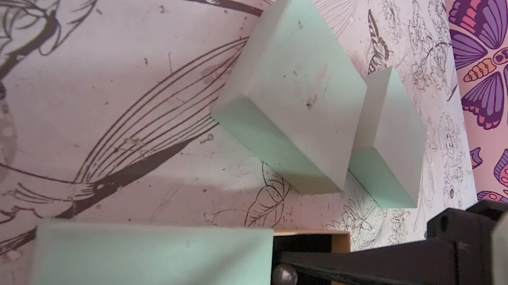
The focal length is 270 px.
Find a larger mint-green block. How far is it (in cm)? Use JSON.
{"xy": [289, 104], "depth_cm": 14.9}
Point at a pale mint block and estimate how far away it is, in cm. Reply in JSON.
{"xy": [390, 140], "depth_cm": 22.9}
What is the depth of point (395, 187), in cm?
24.3
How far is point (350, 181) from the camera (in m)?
0.249
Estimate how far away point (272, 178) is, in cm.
18.4
